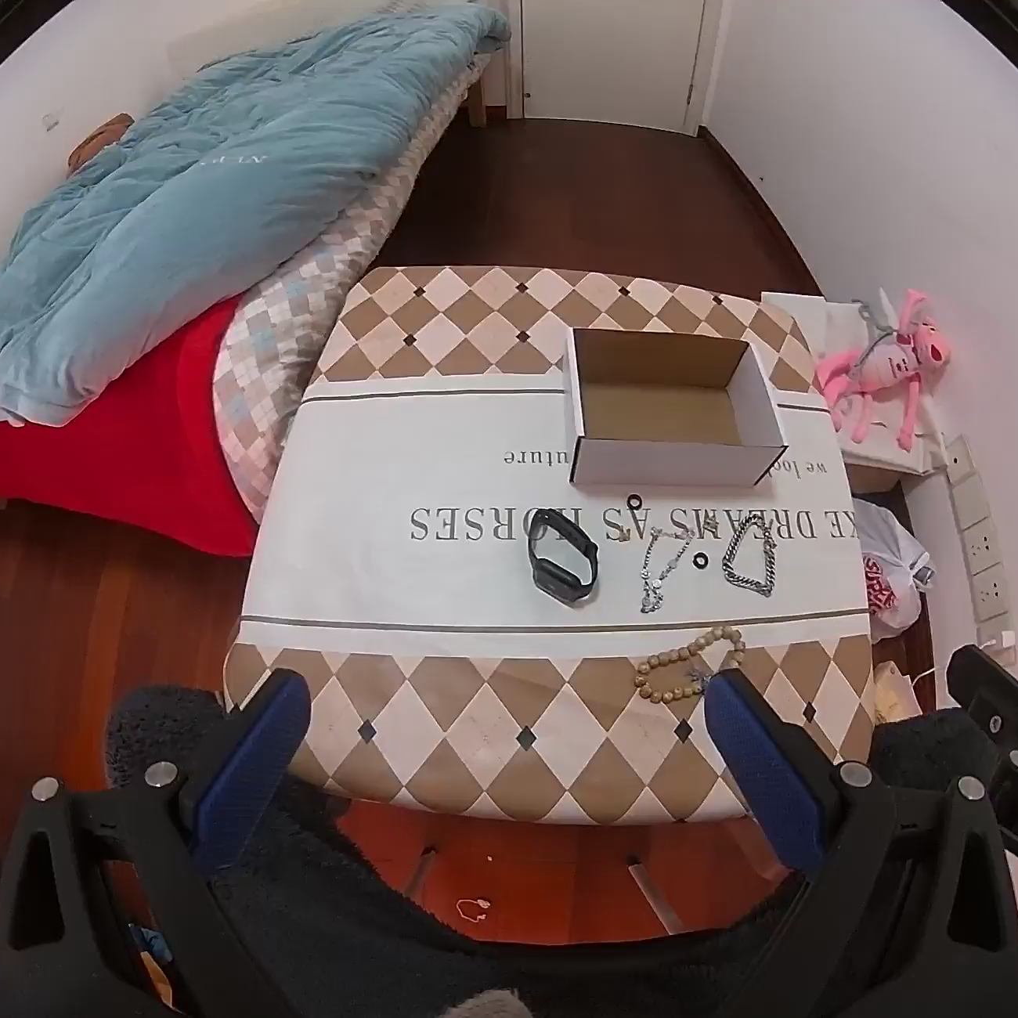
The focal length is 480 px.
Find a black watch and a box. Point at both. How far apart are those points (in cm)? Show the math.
Black watch: pixel (550, 578), depth: about 35.0 cm
Box: pixel (659, 408), depth: about 43.8 cm
Difference across the image: about 19.3 cm
Depth difference = 43.8 - 35.0 = 8.8 cm
Total distance = sqrt(difference across the image^2 + depth difference^2) = sqrt(19.3^2 + 8.8^2) = 21.2 cm
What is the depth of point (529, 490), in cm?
41.0
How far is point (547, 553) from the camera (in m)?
0.388
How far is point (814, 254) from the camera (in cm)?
103.9
